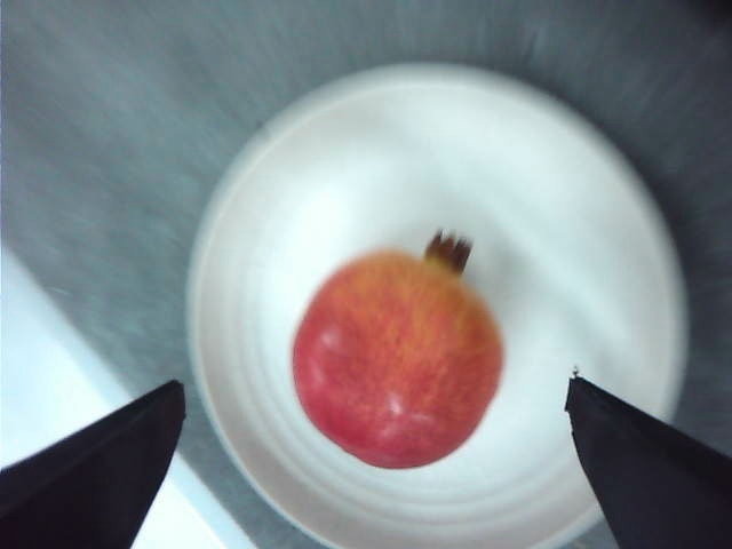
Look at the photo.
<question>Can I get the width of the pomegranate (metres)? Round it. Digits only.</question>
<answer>0.07</answer>
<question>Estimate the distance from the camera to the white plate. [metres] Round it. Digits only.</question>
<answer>0.21</answer>
